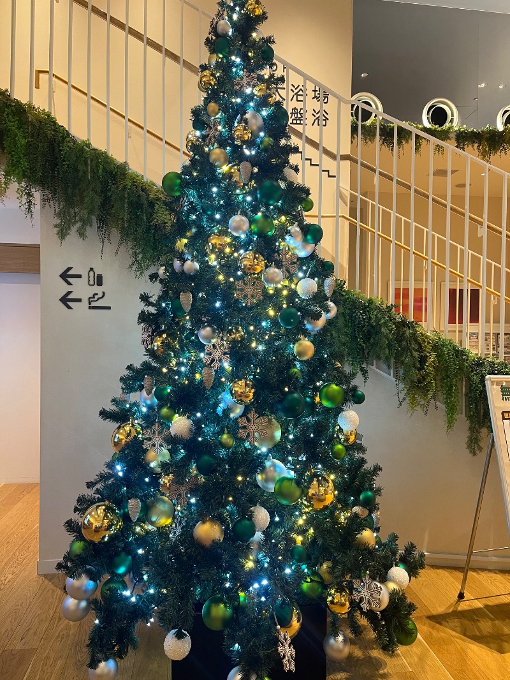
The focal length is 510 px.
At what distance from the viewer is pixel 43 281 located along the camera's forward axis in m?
2.85

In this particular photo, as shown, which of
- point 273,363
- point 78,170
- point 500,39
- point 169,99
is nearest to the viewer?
point 273,363

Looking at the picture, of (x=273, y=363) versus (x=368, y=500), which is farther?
(x=368, y=500)

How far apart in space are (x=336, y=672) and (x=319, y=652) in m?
0.27

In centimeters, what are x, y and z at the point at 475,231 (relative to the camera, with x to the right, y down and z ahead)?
(323, -159, 740)

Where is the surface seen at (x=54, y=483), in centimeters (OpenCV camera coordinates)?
(-113, 81, 286)

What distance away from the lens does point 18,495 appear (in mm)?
4340

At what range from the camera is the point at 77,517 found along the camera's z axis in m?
2.91

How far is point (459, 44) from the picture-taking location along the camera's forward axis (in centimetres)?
629

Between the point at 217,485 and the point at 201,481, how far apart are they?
0.13m

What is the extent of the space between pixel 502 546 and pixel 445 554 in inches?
12.9

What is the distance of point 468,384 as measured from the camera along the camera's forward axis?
2818 millimetres

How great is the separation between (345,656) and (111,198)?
238cm

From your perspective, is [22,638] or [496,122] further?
[496,122]

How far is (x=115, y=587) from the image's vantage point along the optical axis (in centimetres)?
175

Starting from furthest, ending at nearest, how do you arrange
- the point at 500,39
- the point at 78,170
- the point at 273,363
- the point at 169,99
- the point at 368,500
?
the point at 500,39
the point at 169,99
the point at 78,170
the point at 368,500
the point at 273,363

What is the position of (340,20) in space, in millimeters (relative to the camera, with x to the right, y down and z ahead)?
(711, -2665, 4219)

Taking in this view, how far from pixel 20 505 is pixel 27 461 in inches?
31.6

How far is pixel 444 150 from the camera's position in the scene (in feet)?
17.0

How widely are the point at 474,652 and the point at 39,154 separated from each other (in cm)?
311

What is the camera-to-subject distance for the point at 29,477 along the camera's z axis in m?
4.78

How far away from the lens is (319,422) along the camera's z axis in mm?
1834

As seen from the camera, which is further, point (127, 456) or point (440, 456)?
point (440, 456)
